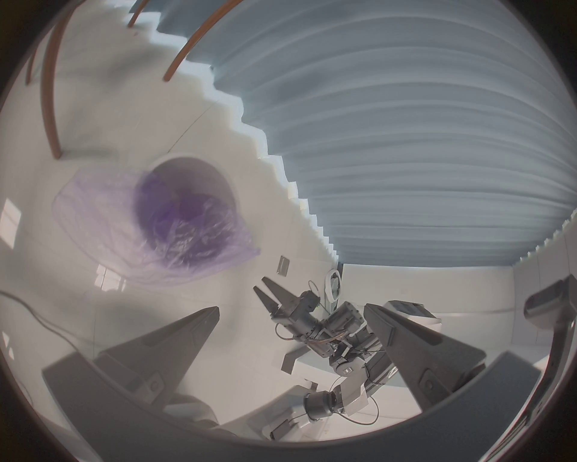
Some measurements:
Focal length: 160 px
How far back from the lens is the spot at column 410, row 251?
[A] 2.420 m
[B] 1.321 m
[B]
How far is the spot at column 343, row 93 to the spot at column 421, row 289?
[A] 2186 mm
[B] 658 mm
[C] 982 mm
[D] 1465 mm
[A]
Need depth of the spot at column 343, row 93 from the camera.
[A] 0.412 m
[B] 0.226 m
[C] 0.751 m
[A]
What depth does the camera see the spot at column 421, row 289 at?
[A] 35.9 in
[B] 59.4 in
[B]
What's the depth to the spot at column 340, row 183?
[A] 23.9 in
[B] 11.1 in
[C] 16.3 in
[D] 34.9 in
[D]
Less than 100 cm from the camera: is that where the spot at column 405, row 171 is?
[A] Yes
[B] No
[A]
